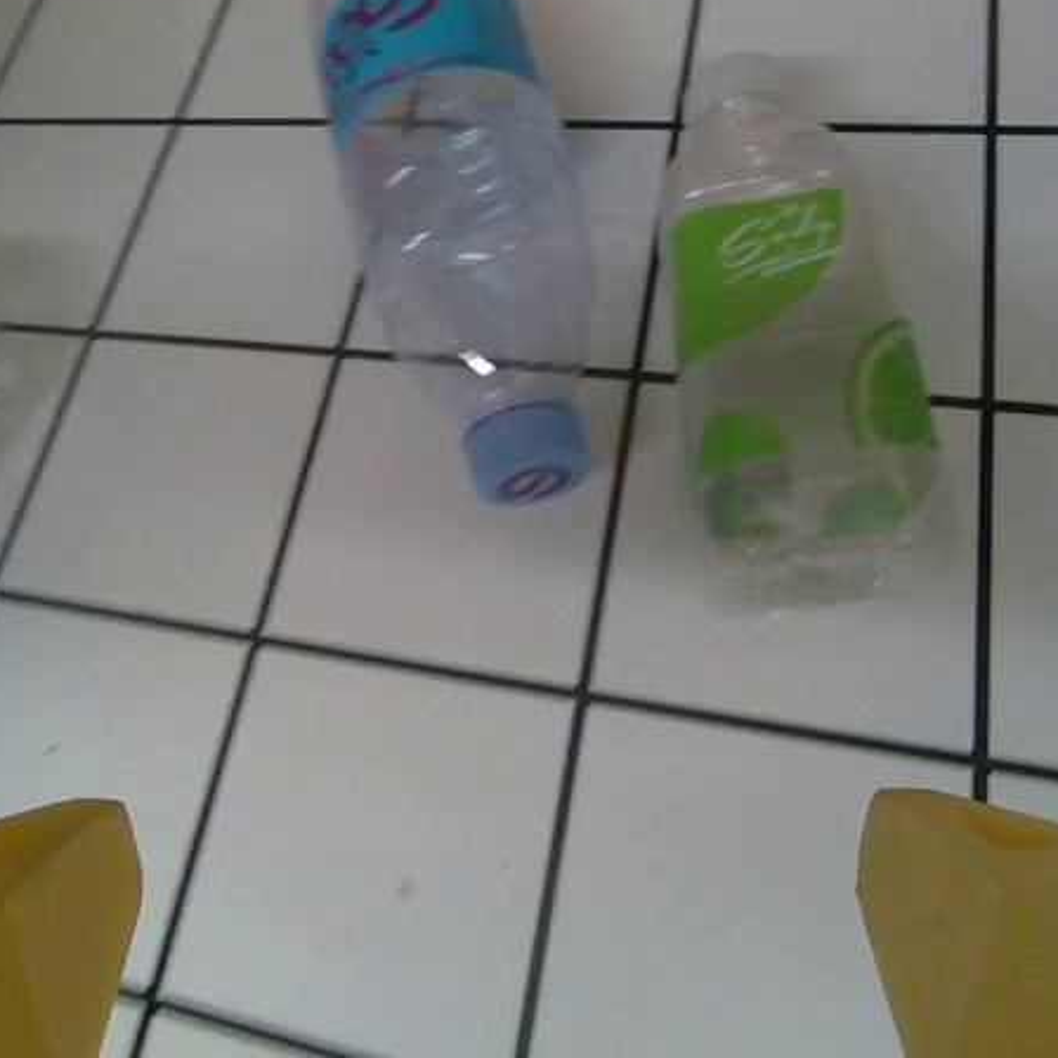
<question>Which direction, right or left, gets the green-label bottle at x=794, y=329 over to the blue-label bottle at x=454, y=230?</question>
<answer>left</answer>
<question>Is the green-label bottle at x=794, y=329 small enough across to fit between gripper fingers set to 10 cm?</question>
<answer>yes</answer>
